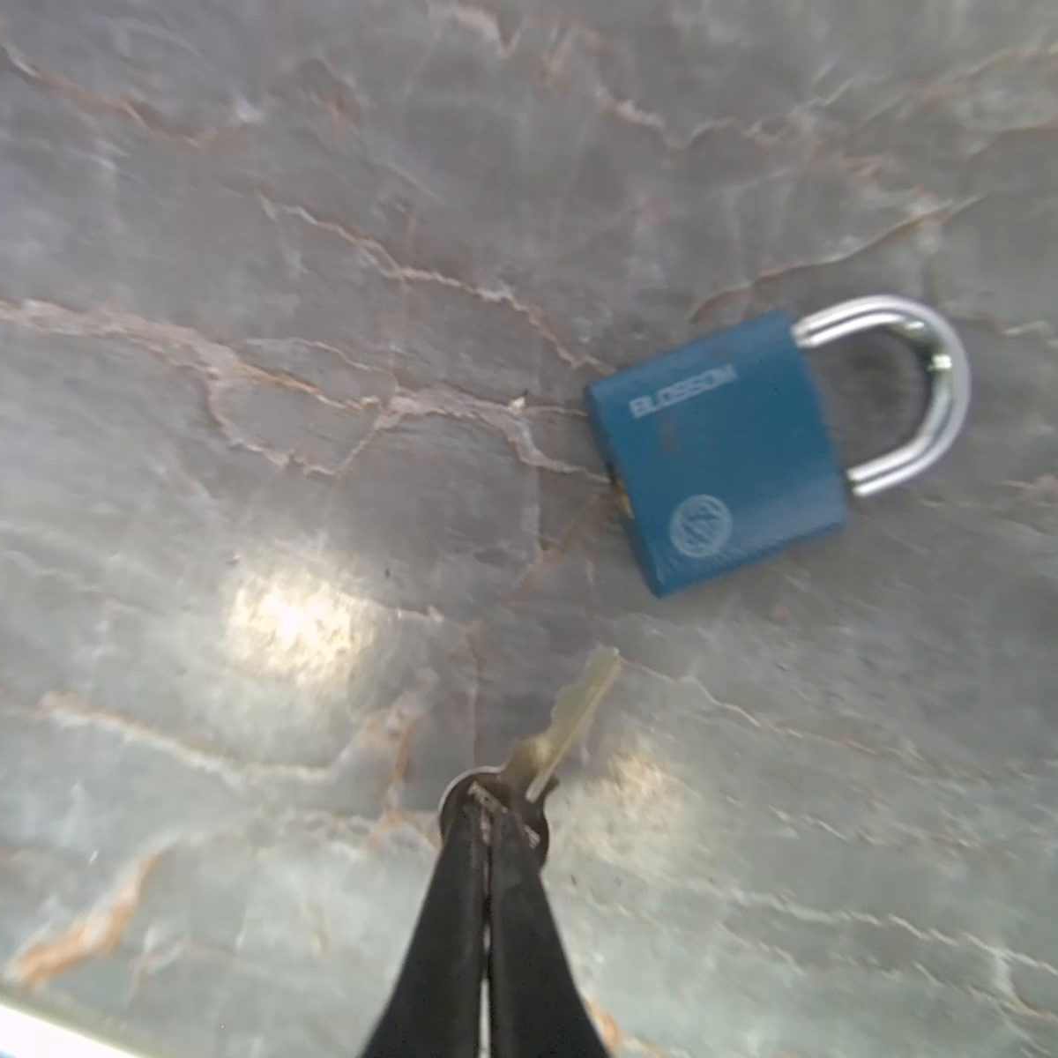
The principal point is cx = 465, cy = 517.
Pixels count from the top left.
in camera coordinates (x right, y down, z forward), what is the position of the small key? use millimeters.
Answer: (18, 39, 117)
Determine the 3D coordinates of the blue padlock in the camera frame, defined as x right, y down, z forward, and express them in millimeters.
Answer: (40, -8, 97)
